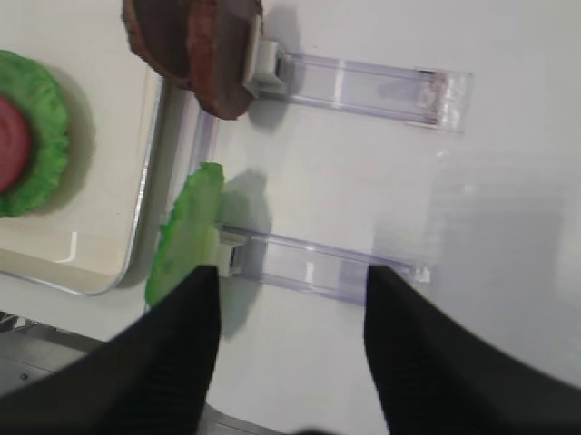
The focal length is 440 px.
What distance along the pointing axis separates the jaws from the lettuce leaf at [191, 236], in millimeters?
110 mm
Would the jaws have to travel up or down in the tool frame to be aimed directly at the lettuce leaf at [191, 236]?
down
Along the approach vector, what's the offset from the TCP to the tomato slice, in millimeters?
196 mm
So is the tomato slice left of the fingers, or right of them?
left
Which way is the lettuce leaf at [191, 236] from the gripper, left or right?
left
